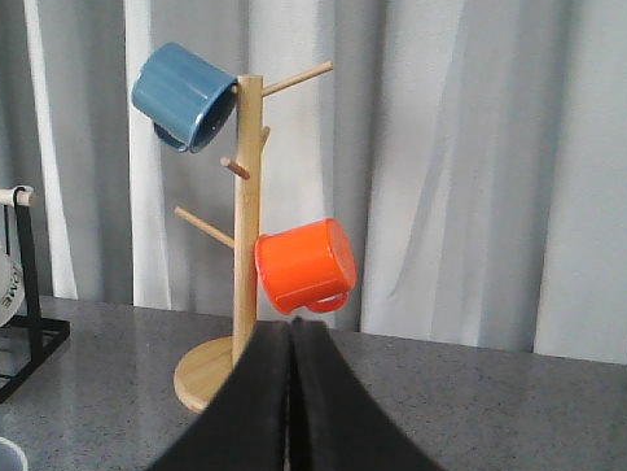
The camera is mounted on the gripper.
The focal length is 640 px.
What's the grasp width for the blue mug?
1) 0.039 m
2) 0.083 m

2

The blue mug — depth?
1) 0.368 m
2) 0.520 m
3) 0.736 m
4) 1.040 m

2

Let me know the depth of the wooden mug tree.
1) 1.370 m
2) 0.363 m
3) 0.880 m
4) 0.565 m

4

